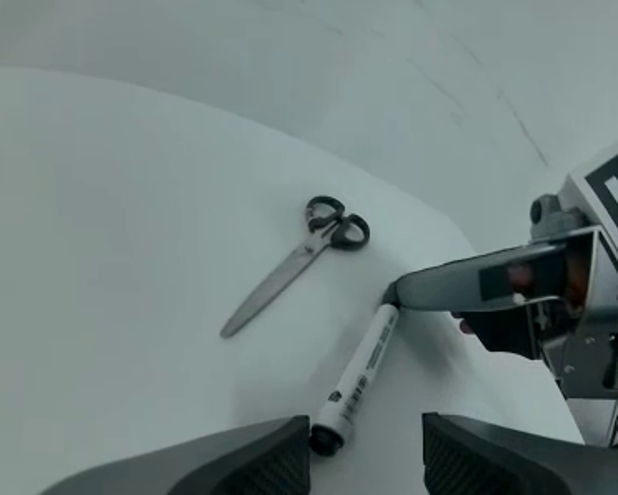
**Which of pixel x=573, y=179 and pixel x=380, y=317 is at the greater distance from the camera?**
pixel x=380, y=317

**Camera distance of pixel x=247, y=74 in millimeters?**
448

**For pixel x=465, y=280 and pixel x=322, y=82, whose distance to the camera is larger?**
pixel x=322, y=82

